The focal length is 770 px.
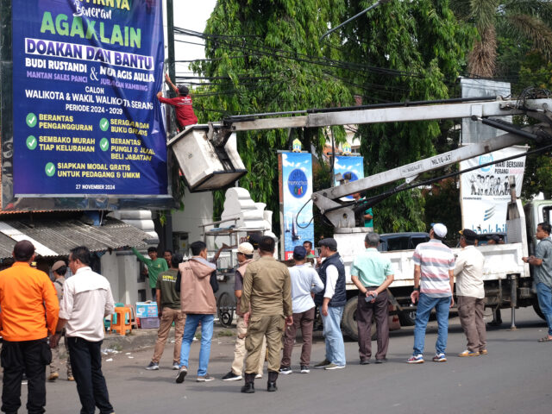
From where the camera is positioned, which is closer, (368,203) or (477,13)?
(368,203)

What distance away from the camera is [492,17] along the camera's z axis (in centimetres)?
2938

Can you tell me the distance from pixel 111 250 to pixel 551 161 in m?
18.3

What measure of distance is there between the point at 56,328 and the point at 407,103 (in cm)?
882

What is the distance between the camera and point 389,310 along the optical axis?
14.2 metres

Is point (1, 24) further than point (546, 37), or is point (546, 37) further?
point (546, 37)

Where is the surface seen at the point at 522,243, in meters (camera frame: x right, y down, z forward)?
(4.68, 0.70, 14.73)

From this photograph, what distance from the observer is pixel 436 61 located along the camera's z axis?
26022 mm

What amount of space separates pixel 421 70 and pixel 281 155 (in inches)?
282

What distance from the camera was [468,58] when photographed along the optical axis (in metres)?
30.0

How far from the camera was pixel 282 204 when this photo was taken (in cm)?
2152

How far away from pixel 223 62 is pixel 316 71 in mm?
3271

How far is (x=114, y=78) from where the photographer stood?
53.5 ft

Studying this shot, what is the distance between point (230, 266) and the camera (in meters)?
18.9

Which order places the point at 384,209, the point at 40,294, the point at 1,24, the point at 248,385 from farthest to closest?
the point at 384,209, the point at 1,24, the point at 248,385, the point at 40,294

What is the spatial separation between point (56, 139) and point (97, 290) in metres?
8.45

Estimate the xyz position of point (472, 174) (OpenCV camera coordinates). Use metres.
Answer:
(4.62, -0.76, 18.26)

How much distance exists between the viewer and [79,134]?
15831mm

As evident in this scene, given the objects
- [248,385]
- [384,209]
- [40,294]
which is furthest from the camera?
[384,209]

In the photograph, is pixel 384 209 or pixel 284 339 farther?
pixel 384 209

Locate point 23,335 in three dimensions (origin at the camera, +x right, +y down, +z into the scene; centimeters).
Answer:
(-236, 120, 726)

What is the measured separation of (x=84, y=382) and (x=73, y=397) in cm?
210

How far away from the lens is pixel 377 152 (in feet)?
89.5
